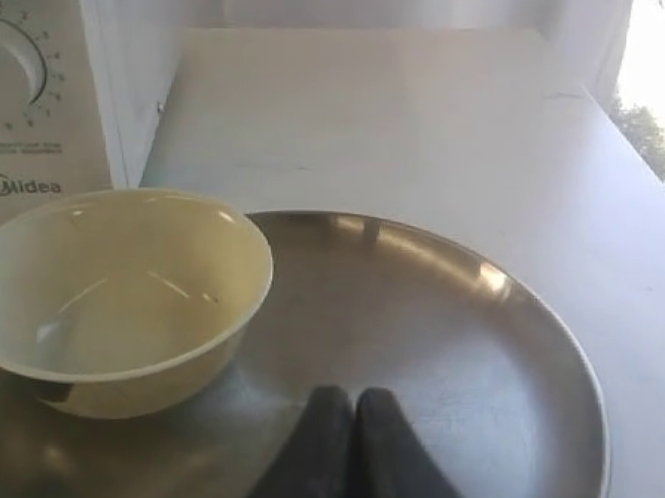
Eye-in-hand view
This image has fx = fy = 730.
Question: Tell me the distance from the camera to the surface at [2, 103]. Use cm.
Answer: 34.3 cm

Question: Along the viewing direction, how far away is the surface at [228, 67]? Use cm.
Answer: 60.7 cm

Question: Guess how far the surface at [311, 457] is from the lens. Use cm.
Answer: 9.2 cm

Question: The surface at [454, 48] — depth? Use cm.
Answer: 64.0 cm

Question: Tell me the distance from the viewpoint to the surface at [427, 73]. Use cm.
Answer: 59.6 cm

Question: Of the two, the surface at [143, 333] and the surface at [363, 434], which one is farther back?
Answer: the surface at [143, 333]

